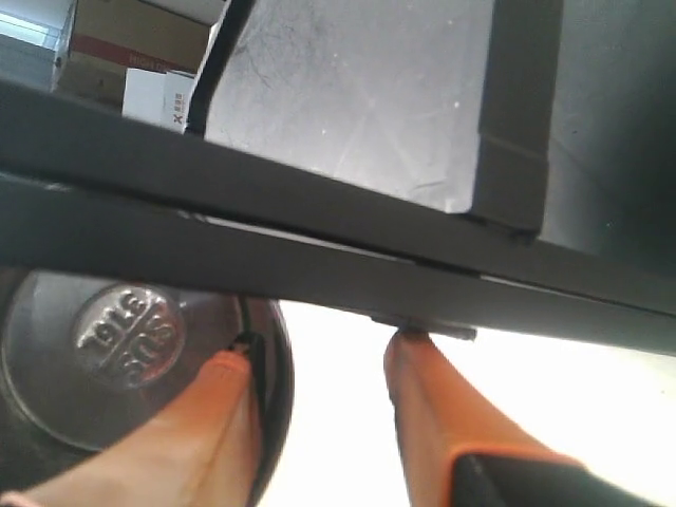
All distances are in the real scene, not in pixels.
> Work out how far the point at (79, 486) is from the point at (414, 223).
6.7 cm.
> The point at (585, 96) — depth?
27.9 cm.
> The point at (372, 282) and the point at (473, 319): distance?
2.8 cm.
> Does the point at (473, 319) appear closer to the camera than the point at (79, 486) in this picture?
No.
